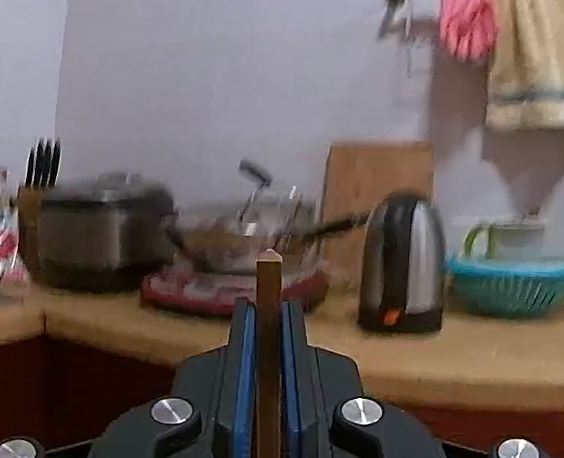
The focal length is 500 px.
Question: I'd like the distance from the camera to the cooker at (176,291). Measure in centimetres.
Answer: Estimated at 87 centimetres.

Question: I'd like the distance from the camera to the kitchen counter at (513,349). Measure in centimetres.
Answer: Estimated at 69 centimetres.

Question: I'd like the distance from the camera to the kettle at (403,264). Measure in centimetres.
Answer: Estimated at 76 centimetres.

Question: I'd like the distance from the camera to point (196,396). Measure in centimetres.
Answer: Estimated at 9 centimetres.

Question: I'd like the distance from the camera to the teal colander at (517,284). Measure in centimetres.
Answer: Estimated at 82 centimetres.

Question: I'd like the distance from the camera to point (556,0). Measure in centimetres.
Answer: Estimated at 93 centimetres.

